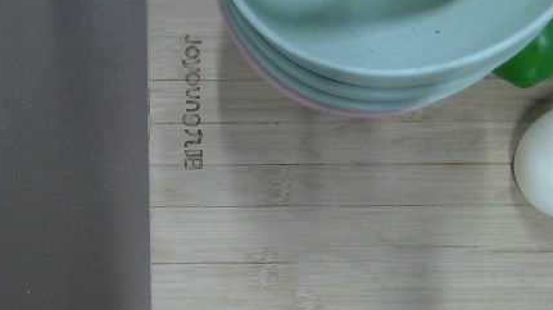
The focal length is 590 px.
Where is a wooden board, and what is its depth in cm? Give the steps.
Position in the image: (294, 213)
Edges: (149, 142), (516, 142)
Apparent size = 516 - 149 = 367 px
Actual size ~ 19.9 cm
Depth = focal length * actual size / apparent size = 590 * 19.9 / 367 = 32.0 cm
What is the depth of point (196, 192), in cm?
32.4
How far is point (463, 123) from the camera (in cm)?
32.1
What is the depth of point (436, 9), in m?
0.254
